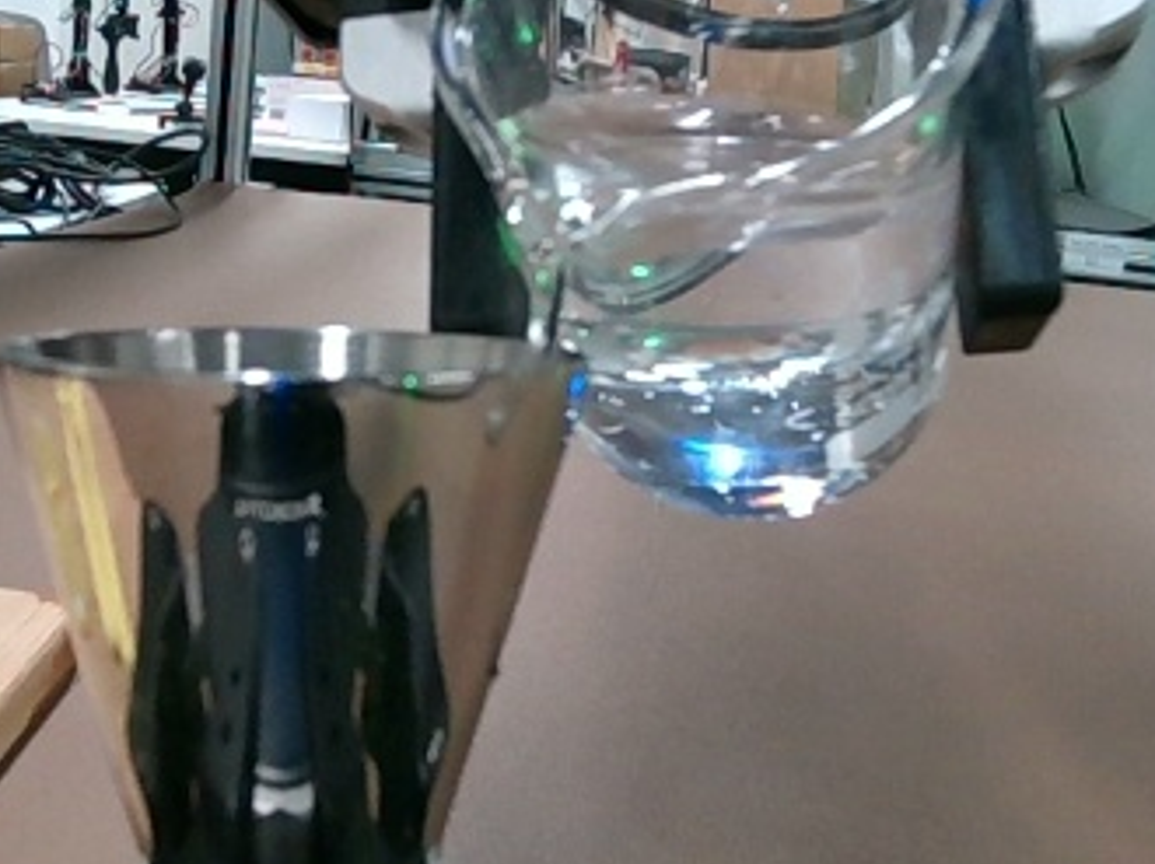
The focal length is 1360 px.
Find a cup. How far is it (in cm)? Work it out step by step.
Position in the image: (712, 40)
Edges: (452, 117), (958, 190)
Apparent size = sqrt((958 - 452)^2 + (190 - 117)^2) = 511 px
Physical size: about 5.7 cm
Depth = focal length * physical size / apparent size = 1360 * 5.7 / 511 = 15.2 cm
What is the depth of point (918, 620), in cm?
43.5
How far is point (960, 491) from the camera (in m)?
0.579
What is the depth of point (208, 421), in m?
0.095
